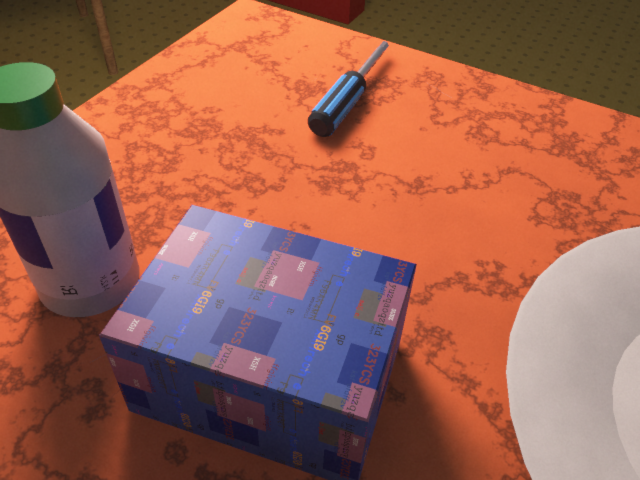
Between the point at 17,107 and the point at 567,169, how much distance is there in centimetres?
33.2

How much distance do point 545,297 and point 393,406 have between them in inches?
3.84

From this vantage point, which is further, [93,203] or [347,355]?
[93,203]

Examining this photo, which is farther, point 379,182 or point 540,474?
point 379,182

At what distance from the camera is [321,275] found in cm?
26.6

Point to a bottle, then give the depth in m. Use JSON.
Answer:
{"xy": [61, 198], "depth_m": 0.266}

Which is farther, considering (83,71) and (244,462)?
(83,71)

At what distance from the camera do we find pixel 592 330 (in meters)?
0.314

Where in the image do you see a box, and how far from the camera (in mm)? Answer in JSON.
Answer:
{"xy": [263, 340], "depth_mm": 242}

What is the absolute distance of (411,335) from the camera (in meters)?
0.320

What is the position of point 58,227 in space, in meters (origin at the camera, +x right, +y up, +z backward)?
(-0.116, 0.006, -0.276)

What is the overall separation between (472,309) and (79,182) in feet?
0.675

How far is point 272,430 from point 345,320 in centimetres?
5.3

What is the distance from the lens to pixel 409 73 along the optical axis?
19.40 inches

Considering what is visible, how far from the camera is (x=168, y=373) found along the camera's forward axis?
0.805 ft

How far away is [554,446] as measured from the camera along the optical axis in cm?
26.5

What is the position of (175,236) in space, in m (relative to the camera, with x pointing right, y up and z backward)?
(-0.065, 0.002, -0.279)

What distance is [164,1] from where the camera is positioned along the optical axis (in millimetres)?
2111

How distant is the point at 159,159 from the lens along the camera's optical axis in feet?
1.349
